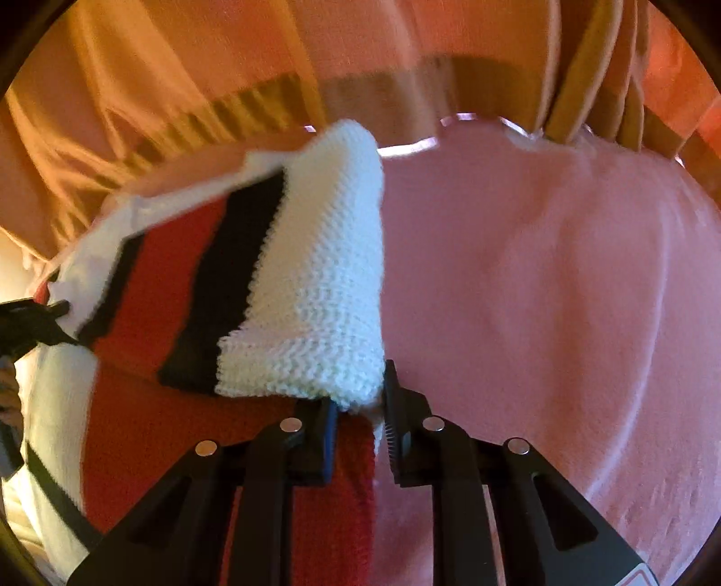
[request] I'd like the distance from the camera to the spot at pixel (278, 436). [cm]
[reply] 6.7 cm.
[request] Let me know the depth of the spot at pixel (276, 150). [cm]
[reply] 24.0 cm.
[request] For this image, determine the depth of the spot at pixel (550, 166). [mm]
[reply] 166 mm.
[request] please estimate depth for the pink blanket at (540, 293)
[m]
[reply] 0.118 m.
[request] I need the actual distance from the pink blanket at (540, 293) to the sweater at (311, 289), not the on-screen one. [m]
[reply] 0.109 m.
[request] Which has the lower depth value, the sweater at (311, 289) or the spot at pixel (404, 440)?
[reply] The spot at pixel (404, 440).
